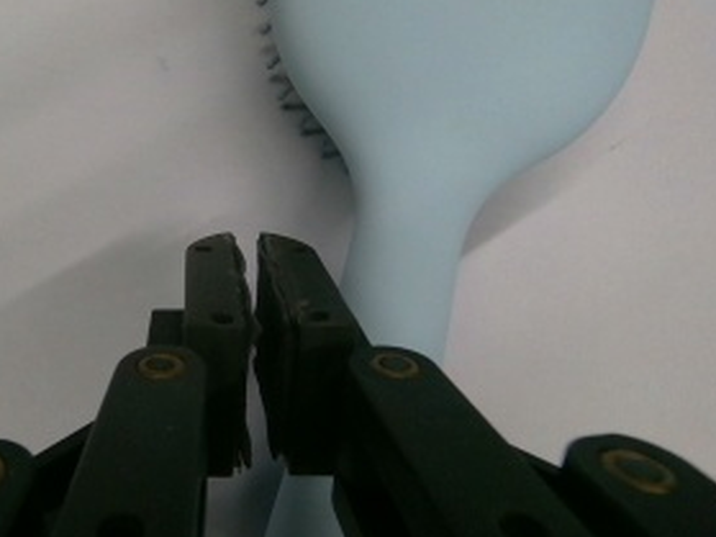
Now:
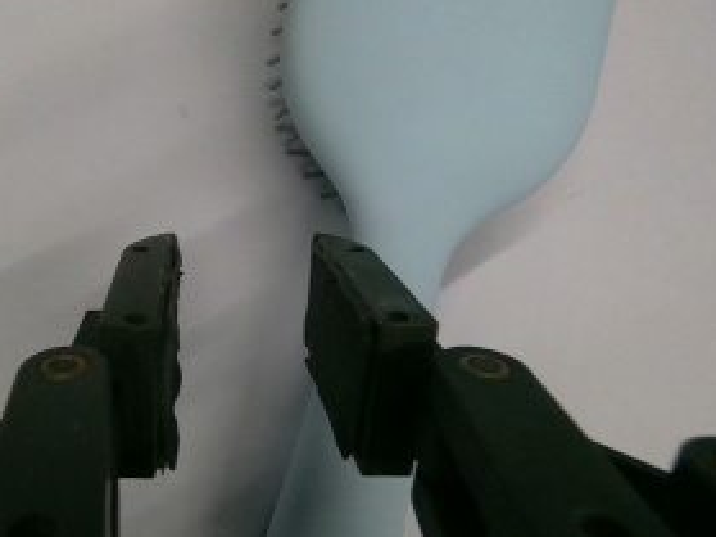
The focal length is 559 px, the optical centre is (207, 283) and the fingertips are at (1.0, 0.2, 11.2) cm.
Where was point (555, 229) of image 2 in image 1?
[592, 188]
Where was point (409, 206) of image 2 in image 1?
[422, 166]
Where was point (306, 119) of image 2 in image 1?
[305, 80]
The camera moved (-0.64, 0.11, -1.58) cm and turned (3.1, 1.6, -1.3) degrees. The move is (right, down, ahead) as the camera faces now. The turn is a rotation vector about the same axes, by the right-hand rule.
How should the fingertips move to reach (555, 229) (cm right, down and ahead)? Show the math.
Same point in image 1: (592, 188)
Lens distortion: small
Corrected for the turn = (592, 188) rotated by (-3.1, -1.6, 1.3) degrees = (568, 229)
Shift in x = 568 - 555 = 13 px
Pixels from centre = 568 - 207 = 361 px
Depth = (focal length * move right - pixels from centre * move ahead) / shift = (559 * (-0.64) - 361 * (-1.58)) / 13 = (-357.76 - (-570.38)) / 13 = 212.62 / 13 = 16.4 cm
Right of the camera = (x - centre x) * depth / focal length = (555 - 207) * 16.4 / 559 = 10.2 cm
Down from the camera = (y - centre y) * depth / focal length = (229 - 283) * 16.4 / 559 = -1.6 cm
Offset = (right, down, depth) - fingertips = (10.2, -1.6, 16.4) - (1.0, 0.2, 11.2) = (9.2, -1.8, 5.2) cm
Between the fingers? no
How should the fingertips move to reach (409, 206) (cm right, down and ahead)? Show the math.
Same point in image 1: (422, 166)
Lens distortion: small
Corrected for the turn = (422, 166) rotated by (-3.1, -1.6, 1.3) degrees = (405, 203)
Shift in x = 405 - 409 = -4 px, too small to triangulate
Depth by eye ≈ 11.8 cm
Right of the camera = (x - centre x) * depth / focal length = (409 - 207) * 11.8 / 559 = 4.3 cm
Down from the camera = (y - centre y) * depth / focal length = (206 - 283) * 11.8 / 559 = -1.6 cm
Offset = (right, down, depth) - fingertips = (4.3, -1.6, 11.8) - (1.0, 0.2, 11.2) = (3.3, -1.8, 0.6) cm
Between the fingers? maybe
